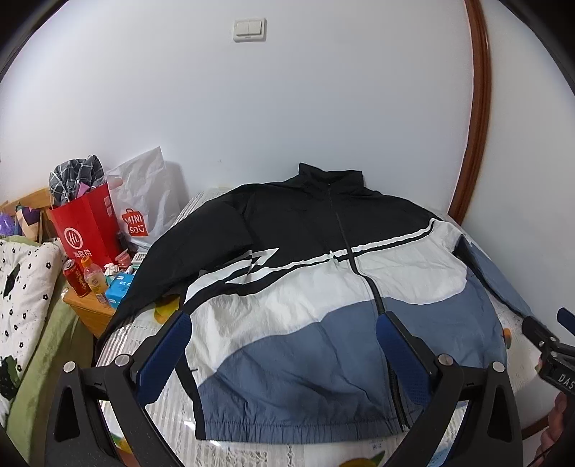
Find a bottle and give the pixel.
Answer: (95, 284)
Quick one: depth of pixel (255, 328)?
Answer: About 26.6 cm.
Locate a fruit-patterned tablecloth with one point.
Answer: This image doesn't seem to have a fruit-patterned tablecloth in it.
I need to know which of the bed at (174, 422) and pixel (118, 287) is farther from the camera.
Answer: Pixel (118, 287).
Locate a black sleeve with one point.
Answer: (155, 273)
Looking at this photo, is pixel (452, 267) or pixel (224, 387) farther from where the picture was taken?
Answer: Pixel (452, 267).
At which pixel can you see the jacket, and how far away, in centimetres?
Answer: (323, 287), 32.5 cm
